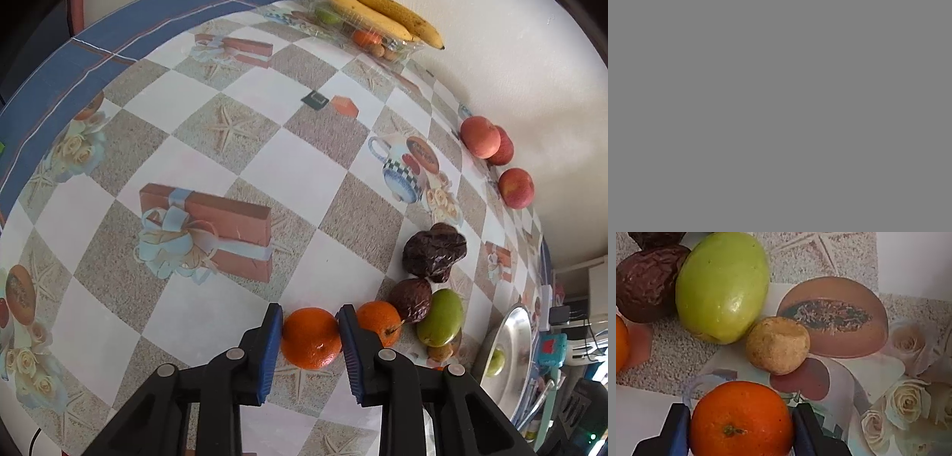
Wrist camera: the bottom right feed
Judging by the image, how wide do you think the small round tan fruit at <777, 345> is?
Answer:
1.0 inches.
How far does the large green fruit at <722, 286> sit from the small round tan fruit at <777, 345>?
Answer:
1.2 inches.
